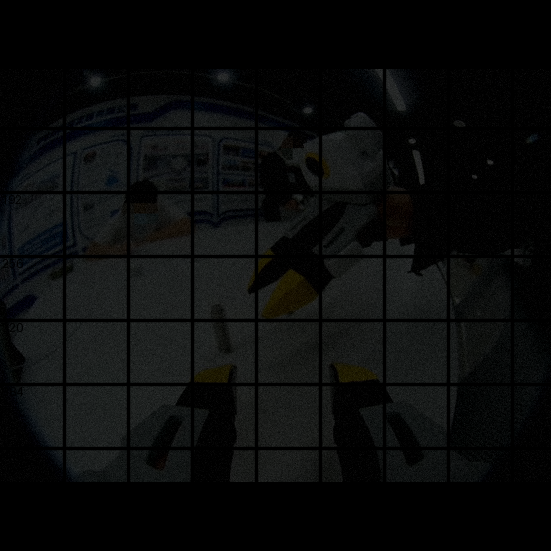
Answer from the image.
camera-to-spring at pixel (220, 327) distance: 17.1 centimetres
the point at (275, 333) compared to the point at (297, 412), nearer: the point at (297, 412)
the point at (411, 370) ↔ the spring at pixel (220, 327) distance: 21.4 centimetres
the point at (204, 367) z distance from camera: 16.3 centimetres
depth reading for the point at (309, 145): 12.5 centimetres
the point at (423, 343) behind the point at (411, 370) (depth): 3.4 centimetres
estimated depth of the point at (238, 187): 222.4 centimetres
